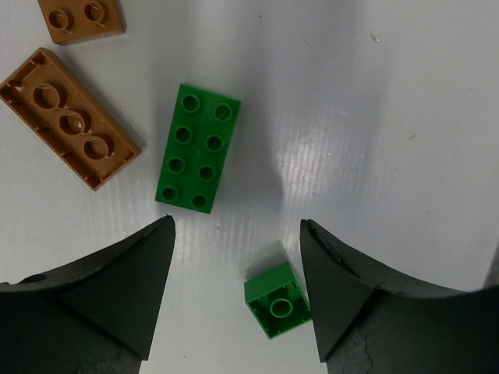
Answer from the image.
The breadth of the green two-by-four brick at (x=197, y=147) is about 0.032 m.
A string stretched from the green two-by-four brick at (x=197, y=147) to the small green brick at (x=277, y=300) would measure 0.097 m.
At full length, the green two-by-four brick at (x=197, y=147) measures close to 0.063 m.
